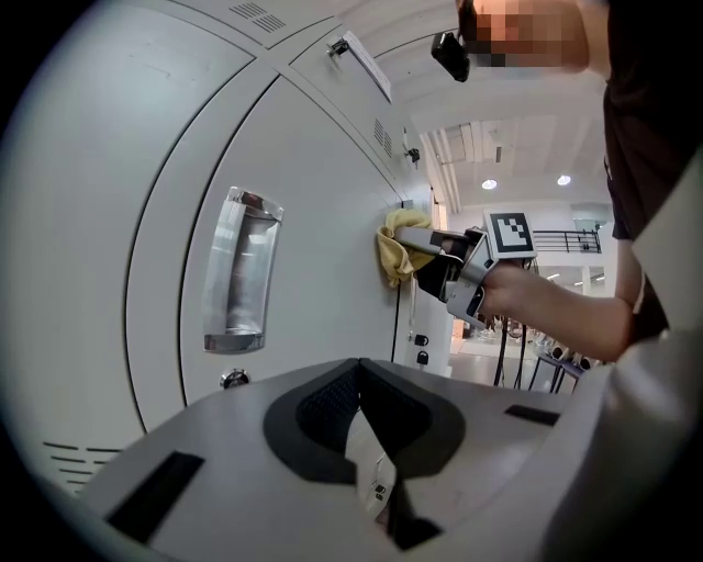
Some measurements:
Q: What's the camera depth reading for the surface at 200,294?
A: 7.6 cm.
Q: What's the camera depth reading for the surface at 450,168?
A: 368.4 cm.
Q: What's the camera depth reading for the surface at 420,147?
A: 51.9 cm.
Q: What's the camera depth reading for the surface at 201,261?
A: 7.7 cm.
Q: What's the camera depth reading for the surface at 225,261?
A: 8.9 cm.
